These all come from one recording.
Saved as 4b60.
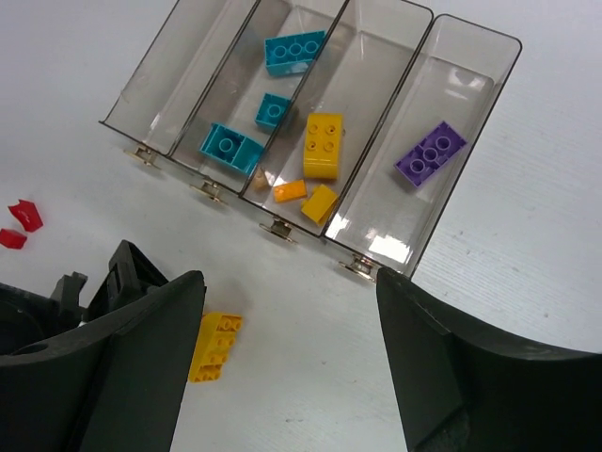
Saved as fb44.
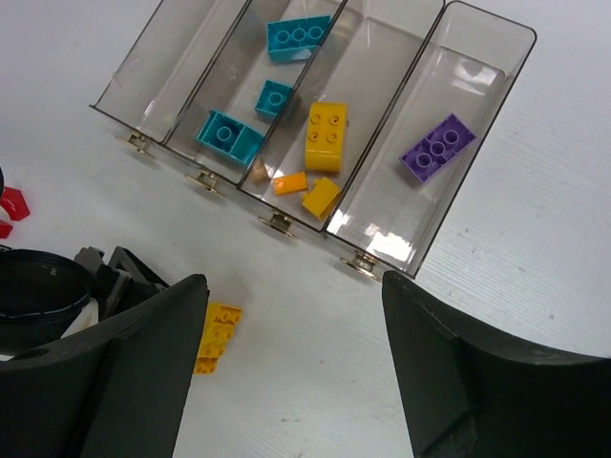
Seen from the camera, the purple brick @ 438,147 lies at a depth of 33.6 centimetres.
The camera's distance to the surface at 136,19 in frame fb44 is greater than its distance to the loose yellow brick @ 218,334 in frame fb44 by 10.0 centimetres.
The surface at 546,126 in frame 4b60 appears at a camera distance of 35.2 centimetres.
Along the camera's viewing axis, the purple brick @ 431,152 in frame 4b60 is 34.4 centimetres out.
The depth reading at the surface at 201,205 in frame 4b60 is 39.0 centimetres.
